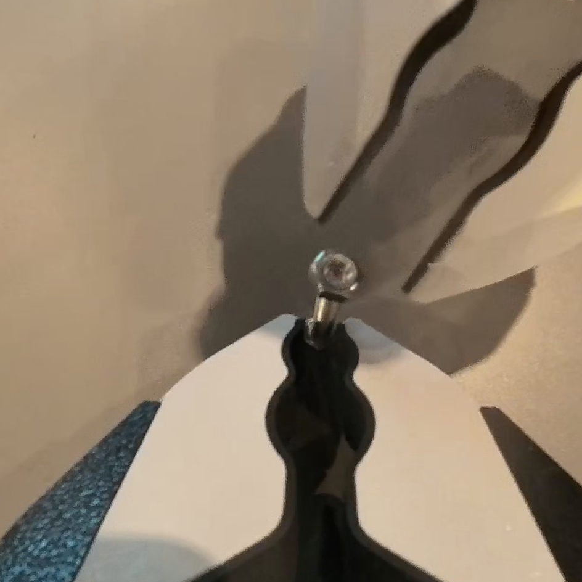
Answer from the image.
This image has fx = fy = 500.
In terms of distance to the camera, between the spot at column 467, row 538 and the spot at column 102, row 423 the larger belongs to the spot at column 102, row 423.
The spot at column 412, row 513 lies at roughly 69 millimetres from the camera.
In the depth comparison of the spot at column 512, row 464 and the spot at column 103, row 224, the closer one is the spot at column 512, row 464.
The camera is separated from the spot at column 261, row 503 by 72 millimetres.
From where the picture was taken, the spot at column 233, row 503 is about 72 millimetres away.
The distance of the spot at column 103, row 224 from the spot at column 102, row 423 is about 61 millimetres.
